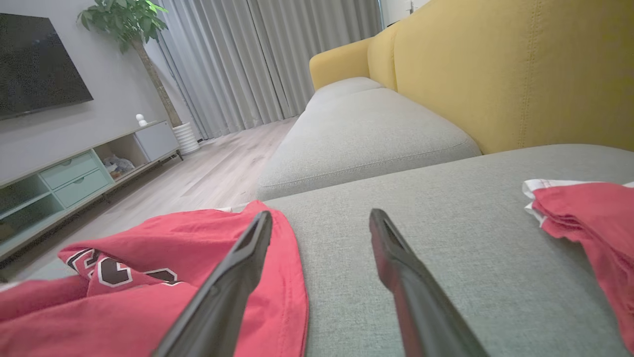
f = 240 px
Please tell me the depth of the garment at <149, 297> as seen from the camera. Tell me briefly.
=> The depth is 20 cm.
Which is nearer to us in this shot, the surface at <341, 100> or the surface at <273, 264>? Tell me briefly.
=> The surface at <273, 264>.
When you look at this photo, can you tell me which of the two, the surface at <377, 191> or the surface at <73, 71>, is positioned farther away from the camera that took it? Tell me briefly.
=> the surface at <73, 71>
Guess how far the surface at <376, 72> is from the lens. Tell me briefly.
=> Depth: 197 cm.
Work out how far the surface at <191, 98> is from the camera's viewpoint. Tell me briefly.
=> 354 cm from the camera.
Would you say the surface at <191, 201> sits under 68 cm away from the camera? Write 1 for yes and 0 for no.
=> 0
